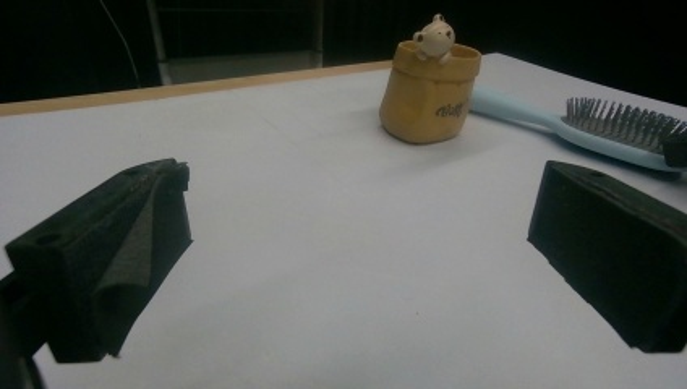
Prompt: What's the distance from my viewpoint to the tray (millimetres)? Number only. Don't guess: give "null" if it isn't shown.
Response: null

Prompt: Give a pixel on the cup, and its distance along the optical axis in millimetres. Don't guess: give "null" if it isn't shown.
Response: (x=426, y=98), 300 mm

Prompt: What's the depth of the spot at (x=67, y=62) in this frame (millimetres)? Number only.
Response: 1231

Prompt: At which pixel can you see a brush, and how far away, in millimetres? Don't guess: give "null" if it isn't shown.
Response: (x=598, y=125), 339 mm

